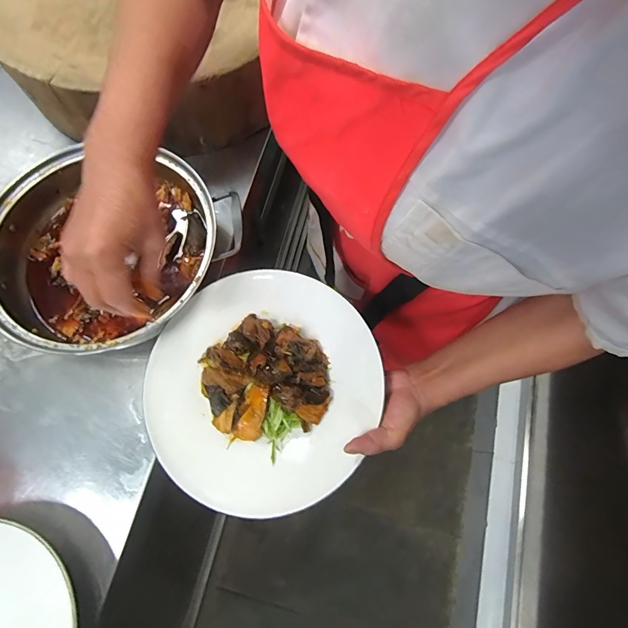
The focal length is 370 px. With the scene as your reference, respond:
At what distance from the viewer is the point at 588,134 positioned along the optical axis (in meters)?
0.158

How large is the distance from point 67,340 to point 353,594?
1019 mm

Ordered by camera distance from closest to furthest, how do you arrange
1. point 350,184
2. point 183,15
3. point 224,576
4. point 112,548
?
point 350,184
point 183,15
point 112,548
point 224,576

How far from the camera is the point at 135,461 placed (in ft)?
1.365

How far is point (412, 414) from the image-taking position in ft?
1.245

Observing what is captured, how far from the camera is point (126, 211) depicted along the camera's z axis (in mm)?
287

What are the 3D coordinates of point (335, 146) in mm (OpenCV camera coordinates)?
(14, -109, 238)

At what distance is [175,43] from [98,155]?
114 millimetres

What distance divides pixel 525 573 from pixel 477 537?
0.399ft

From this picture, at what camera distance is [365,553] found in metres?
1.046

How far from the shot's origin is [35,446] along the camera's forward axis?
0.418m

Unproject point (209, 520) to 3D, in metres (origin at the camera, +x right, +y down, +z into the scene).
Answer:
(-0.262, 0.517, 0.916)

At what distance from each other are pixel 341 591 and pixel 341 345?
0.943m

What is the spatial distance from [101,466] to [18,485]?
87mm

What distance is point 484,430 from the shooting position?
1092 millimetres

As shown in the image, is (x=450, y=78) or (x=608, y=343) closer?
(x=450, y=78)

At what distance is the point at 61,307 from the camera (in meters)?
0.455

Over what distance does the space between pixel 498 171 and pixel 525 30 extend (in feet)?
0.190

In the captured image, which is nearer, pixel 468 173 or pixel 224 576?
pixel 468 173

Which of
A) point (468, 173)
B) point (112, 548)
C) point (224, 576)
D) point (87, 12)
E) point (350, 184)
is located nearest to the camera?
point (468, 173)

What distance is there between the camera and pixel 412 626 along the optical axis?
96.1cm

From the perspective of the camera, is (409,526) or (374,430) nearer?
(374,430)

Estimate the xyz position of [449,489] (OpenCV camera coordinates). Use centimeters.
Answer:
(41.7, 54.1, 112.6)
